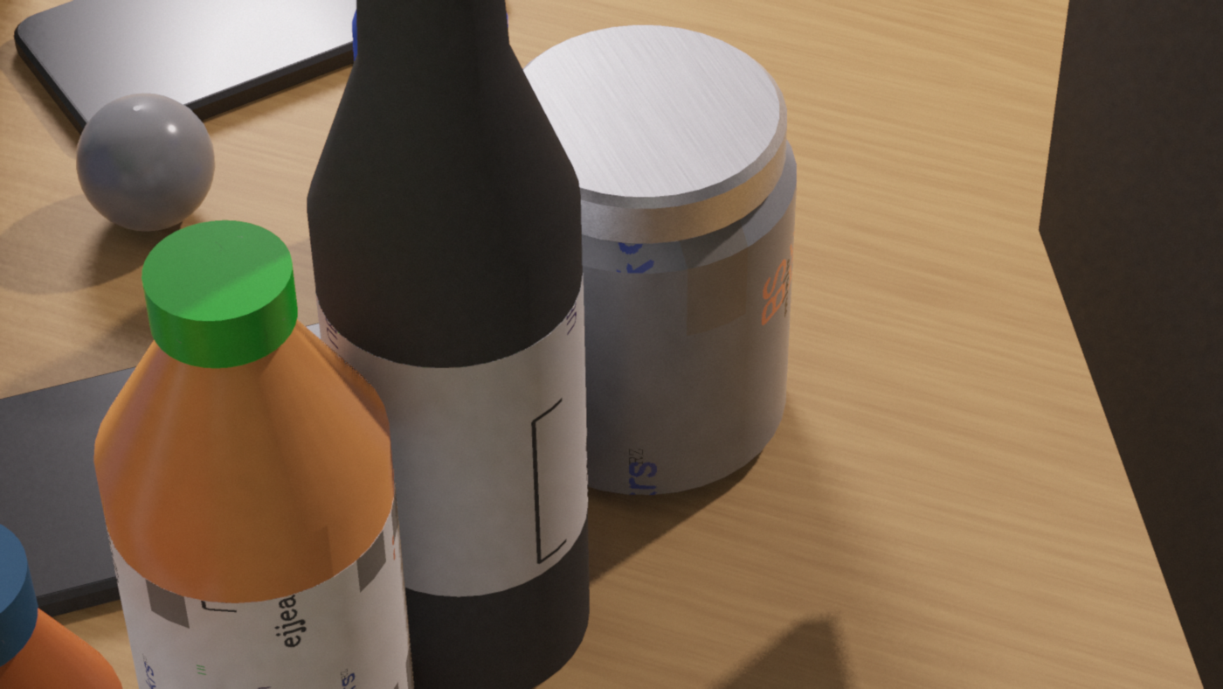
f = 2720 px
The jar located at (676,249) is less than 300 millimeters from camera, true? (Y/N) N
Which is nearer to us in this shot, the bottle located at (250,485) or the ball located at (145,162)? The bottle
How much is the distance from the ball located at (145,162) to the jar located at (676,249)? No need to be exact. About 187 millimeters
Is pixel (943,239) in excess of 1000 millimeters from the lens? (Y/N) N
In this picture, how far from the camera is pixel (472,34)? No need to be exact. About 550 millimeters
Find how much deeper pixel (881,247) is than pixel (685,344) in this image. No need to be exact. About 114 millimeters
How much more distant than pixel (275,616) is pixel (483,667)? No need to be exact. About 89 millimeters
